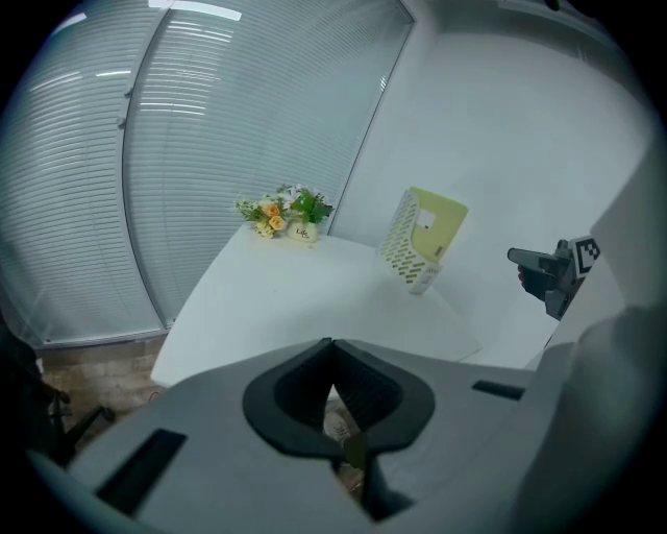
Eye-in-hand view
How far is pixel <289, 311> from where the picture was taken? (Unit: centimeters) 28.9 centimetres
Is pixel <239, 318> further away from the camera than pixel <467, 178>? no
Find the depth of pixel <244, 180>. (Unit: centimeters) 58.7 centimetres
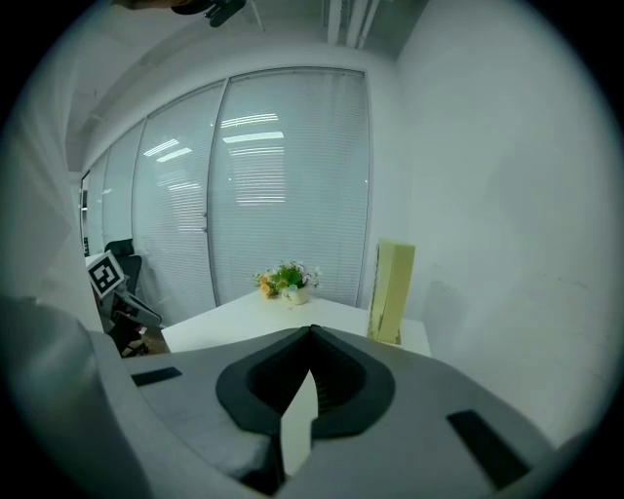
How far is pixel <305, 197> from where the picture was taken? (Unit: centimeters) 88.8 centimetres
Find the depth of pixel <309, 238>. (Unit: centimeters) 92.8 centimetres
